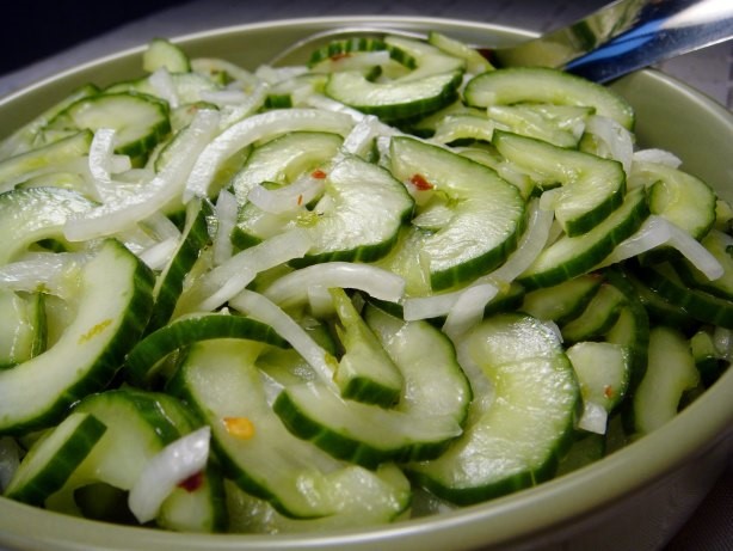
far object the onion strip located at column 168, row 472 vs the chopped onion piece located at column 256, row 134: the chopped onion piece
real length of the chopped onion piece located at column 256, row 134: 4 centimetres
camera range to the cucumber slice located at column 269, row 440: 21 centimetres
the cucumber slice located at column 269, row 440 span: 5 centimetres
